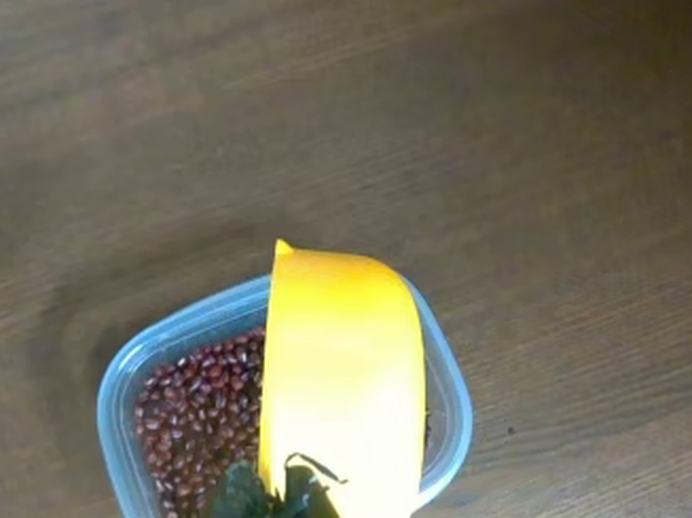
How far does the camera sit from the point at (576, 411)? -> The point at (576, 411) sits about 39.9 centimeters away.
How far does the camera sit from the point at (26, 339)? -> The point at (26, 339) sits about 37.1 centimeters away.
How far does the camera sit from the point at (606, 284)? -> The point at (606, 284) sits about 42.5 centimeters away.
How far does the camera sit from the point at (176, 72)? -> The point at (176, 72) sits about 43.5 centimeters away.
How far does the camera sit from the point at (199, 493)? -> The point at (199, 493) sits about 31.4 centimeters away.
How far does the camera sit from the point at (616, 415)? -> The point at (616, 415) sits about 40.1 centimeters away.
